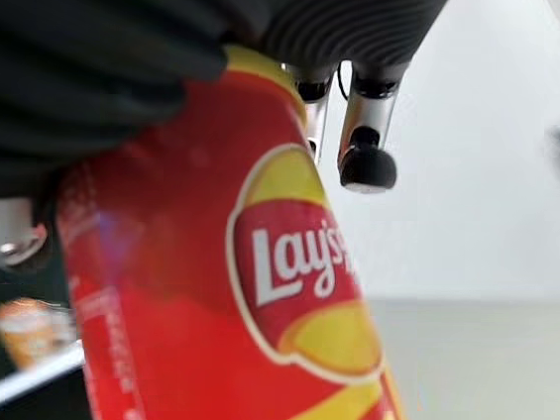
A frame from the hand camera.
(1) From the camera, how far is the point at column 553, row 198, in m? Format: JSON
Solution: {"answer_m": 0.611}
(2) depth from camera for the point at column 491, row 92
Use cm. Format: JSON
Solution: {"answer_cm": 67.9}
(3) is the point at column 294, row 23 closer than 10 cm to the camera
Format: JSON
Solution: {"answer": true}
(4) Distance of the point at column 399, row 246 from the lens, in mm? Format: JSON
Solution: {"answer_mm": 548}
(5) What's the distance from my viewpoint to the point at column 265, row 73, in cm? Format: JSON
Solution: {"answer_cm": 8.2}
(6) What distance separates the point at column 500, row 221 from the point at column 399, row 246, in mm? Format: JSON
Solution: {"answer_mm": 202}
